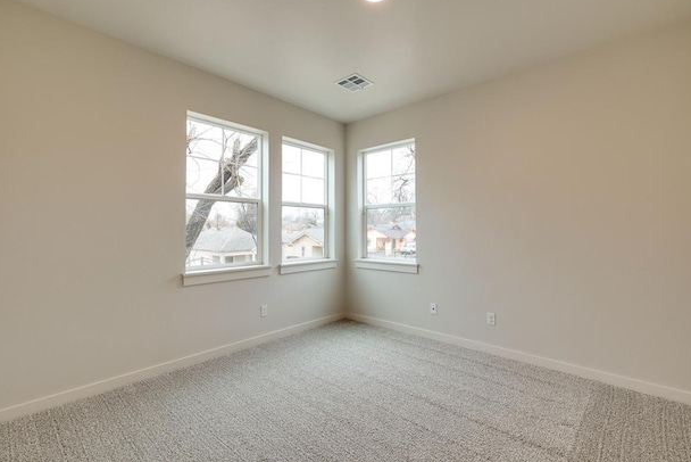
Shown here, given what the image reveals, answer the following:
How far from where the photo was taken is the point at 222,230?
10.4 feet

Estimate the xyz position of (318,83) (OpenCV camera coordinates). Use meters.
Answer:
(-0.26, -1.41, 3.11)

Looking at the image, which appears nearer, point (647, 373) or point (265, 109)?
point (647, 373)

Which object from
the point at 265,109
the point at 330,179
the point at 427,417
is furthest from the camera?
the point at 330,179

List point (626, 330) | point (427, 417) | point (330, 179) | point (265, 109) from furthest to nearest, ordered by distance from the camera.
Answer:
1. point (330, 179)
2. point (265, 109)
3. point (626, 330)
4. point (427, 417)

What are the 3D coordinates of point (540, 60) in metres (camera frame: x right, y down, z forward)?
(1.62, -1.42, 2.74)

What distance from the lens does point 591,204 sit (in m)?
2.59

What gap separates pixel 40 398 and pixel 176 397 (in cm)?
82

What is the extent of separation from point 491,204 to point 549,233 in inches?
21.3

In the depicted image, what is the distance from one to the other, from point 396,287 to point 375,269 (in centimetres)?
34

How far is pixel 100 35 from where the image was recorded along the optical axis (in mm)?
2309

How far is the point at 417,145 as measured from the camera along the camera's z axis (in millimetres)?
3599

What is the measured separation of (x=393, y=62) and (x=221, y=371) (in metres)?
2.95

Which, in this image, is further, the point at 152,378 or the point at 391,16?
the point at 152,378

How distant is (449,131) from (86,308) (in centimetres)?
346

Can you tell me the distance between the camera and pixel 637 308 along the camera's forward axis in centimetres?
243

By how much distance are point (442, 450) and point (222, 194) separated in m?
2.67

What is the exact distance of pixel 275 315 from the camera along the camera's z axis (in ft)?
11.5

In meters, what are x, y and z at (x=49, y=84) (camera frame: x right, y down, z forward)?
(-1.96, -0.97, 2.11)

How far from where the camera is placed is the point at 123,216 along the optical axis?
243 cm

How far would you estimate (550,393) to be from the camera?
7.80 ft

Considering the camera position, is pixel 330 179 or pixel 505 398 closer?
pixel 505 398

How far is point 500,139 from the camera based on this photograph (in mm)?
3034
